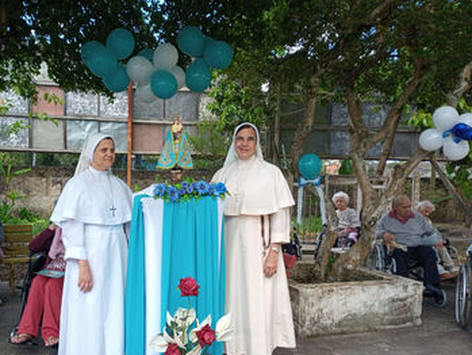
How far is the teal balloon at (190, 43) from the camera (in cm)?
446.5
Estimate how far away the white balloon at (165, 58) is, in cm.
455.9
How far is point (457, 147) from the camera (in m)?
4.547
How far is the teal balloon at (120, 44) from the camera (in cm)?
450.8
